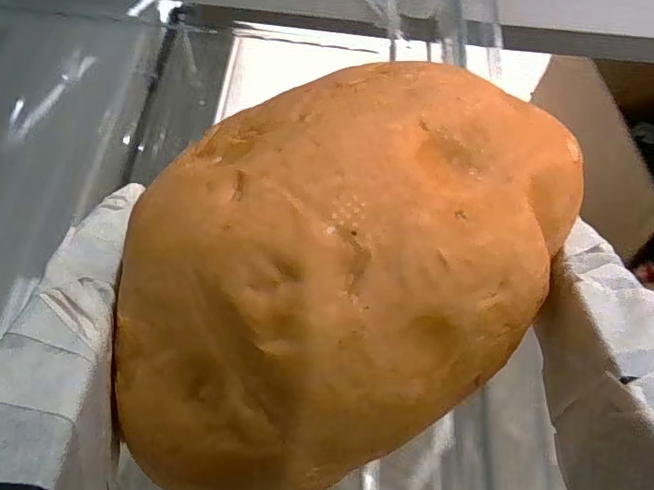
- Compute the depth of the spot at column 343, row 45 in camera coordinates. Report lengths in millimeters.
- ~505mm.
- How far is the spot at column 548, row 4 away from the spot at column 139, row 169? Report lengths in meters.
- ~0.356m.
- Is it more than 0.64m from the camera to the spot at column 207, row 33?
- Nope.
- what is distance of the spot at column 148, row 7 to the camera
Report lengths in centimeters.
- ~46.9cm.
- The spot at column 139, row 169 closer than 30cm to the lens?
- Nope.
